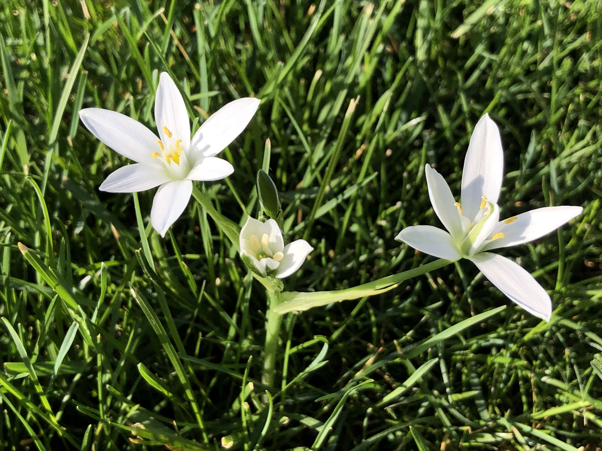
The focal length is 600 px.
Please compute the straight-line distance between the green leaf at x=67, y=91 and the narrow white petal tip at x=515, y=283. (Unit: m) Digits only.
0.112
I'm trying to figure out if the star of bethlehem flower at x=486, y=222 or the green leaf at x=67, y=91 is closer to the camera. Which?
star of bethlehem flower
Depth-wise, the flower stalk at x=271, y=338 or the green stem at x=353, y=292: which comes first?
green stem
